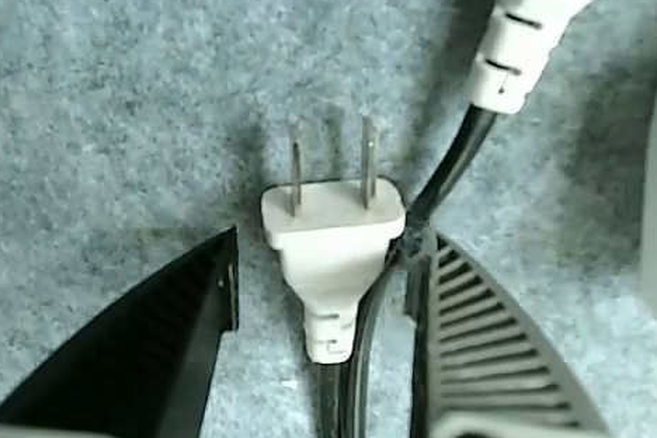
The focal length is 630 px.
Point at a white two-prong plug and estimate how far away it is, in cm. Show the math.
Location: (330, 229)
Endpoints: (280, 260), (405, 216)
Size in pixels = sqrt((405 - 280)^2 + (260 - 216)^2) = 133 px
Physical size: about 2.3 cm
Distance = focal length * physical size / size in pixels = 630 * 2.3 / 133 = 10.9 cm
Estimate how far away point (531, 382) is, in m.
0.087
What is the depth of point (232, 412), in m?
0.147
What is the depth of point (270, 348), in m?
0.137
